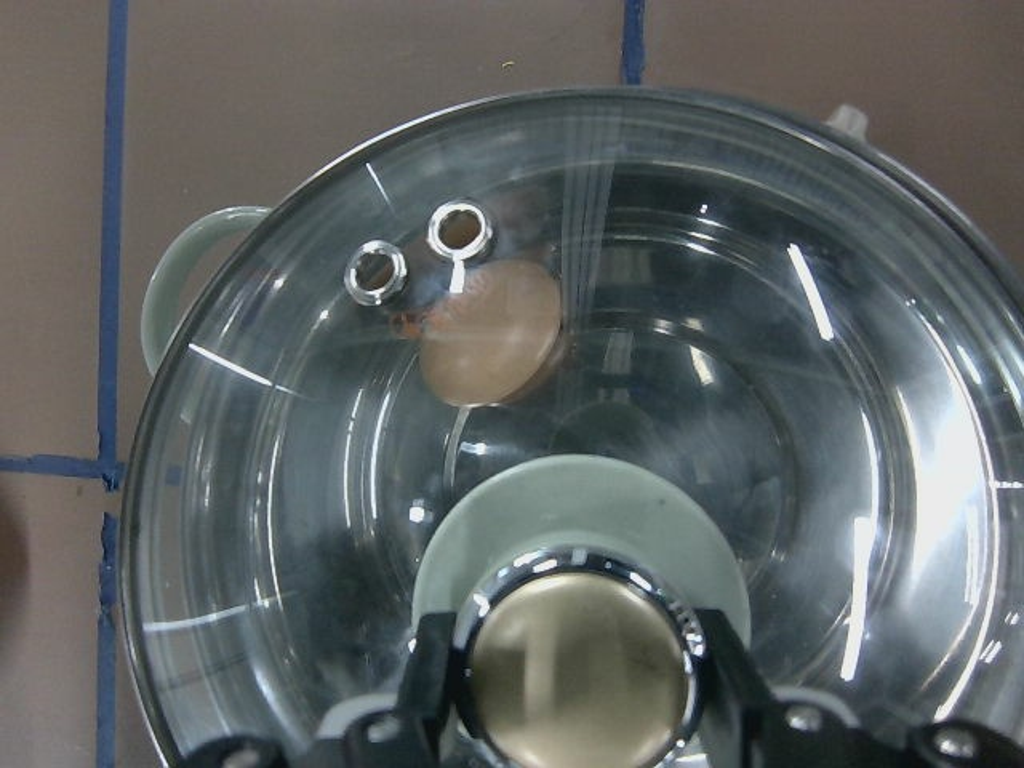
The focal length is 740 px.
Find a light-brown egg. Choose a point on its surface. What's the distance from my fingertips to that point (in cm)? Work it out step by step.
Where the fingertips would meet: pixel (571, 657), depth ~ 16.0 cm
Light-brown egg: pixel (488, 335), depth ~ 25.4 cm
Ahead = object depth - fingertip depth = 25.4 - 16.0 = 9.4 cm
Right of the fingertips ~ -2.2 cm
Down from the fingertips ~ -7.5 cm
Distance = sqrt(ahead**2 + right**2 + down**2) = sqrt(9.4**2 + (-2.2)**2 + (-7.5)**2) = 12.2 cm
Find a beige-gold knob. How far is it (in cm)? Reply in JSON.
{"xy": [576, 664], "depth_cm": 12.7}
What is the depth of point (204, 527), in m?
0.204
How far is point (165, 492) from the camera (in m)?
0.196
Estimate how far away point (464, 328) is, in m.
0.249
